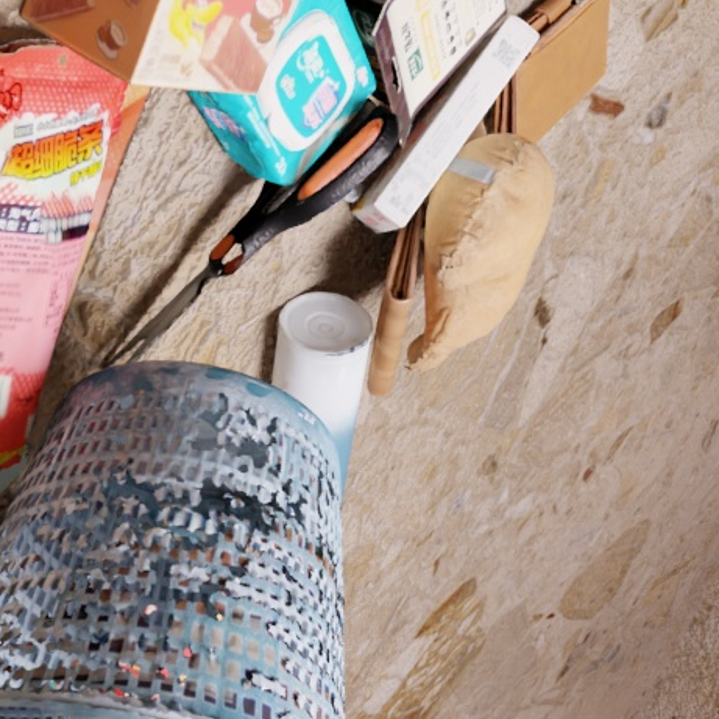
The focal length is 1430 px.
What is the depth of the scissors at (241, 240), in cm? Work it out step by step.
Edges: (103, 360), (397, 125)
True size across the line of sight ≈ 22.4 cm
Size in pixels = √((397 − 103)² + (360 − 125)²) = 376 px
Distance = focal length × true size ÷ size in pixels = 1430 × 22.4 ÷ 376 = 85.2 cm
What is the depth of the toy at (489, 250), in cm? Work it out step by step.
Edges: (509, 133), (429, 369)
True size across the line of sight ≈ 17.7 cm
Size in pixels = √((509 − 429)² + (369 − 133)²) = 249 px
Distance = focal length × true size ÷ size in pixels = 1430 × 17.7 ÷ 249 = 101.7 cm
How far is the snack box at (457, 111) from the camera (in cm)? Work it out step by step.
Edges: (526, 22), (369, 229)
True size across the line of sight ≈ 17.2 cm
Size in pixels = √((526 − 369)² + (229 − 22)²) = 260 px
Distance = focal length × true size ÷ size in pixels = 1430 × 17.2 ÷ 260 = 94.6 cm
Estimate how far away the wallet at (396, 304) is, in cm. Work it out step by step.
Edges: (416, 212), (380, 397)
True size across the line of sight ≈ 12.9 cm
Size in pixels = √((416 − 380)² + (397 − 212)²) = 188 px
Distance = focal length × true size ÷ size in pixels = 1430 × 12.9 ÷ 188 = 98.1 cm
